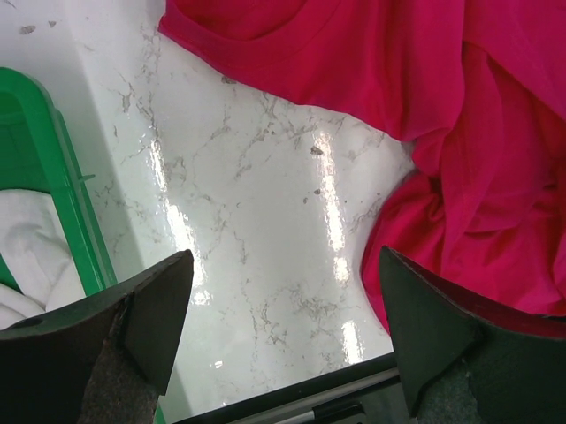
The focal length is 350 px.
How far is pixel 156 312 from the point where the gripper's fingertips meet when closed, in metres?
0.06

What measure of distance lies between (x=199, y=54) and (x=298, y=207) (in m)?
0.14

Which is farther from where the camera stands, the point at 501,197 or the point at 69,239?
the point at 501,197

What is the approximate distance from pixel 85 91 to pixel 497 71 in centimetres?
29.3

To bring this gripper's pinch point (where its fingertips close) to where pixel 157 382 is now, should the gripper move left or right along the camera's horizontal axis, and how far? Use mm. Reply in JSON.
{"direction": "left", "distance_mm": 39}

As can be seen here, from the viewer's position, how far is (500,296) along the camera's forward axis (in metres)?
0.35

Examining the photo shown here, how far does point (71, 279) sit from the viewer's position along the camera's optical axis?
24.0cm

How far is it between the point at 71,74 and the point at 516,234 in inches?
15.45

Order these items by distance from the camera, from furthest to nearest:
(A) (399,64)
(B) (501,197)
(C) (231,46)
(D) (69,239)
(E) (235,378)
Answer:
(E) (235,378) > (B) (501,197) > (A) (399,64) > (C) (231,46) > (D) (69,239)

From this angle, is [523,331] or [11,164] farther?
[11,164]

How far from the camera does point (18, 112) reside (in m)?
0.21

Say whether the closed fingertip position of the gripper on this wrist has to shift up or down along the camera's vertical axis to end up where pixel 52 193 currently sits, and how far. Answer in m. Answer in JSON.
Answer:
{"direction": "up", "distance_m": 0.029}

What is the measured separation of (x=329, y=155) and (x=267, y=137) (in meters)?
0.05

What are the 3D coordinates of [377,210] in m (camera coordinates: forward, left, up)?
(0.306, -0.078, 0.002)

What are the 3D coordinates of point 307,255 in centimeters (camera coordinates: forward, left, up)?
(30.1, -1.7, -3.7)

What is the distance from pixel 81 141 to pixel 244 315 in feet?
0.61

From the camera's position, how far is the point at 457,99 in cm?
22.9

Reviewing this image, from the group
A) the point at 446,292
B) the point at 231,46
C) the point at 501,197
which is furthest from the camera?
the point at 501,197

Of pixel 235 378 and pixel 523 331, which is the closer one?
pixel 523 331

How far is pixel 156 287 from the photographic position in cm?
10.7

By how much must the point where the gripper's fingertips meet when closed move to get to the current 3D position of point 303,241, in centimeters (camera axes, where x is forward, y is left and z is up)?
(14.8, -1.5, -0.5)

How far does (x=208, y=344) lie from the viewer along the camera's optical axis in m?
0.30

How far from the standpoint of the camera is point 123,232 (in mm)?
260

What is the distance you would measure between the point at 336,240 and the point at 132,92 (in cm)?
19.6

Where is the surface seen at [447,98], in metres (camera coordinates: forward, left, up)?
(0.228, -0.106, 0.076)

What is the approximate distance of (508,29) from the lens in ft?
0.81

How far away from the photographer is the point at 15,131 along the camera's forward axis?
0.22 metres
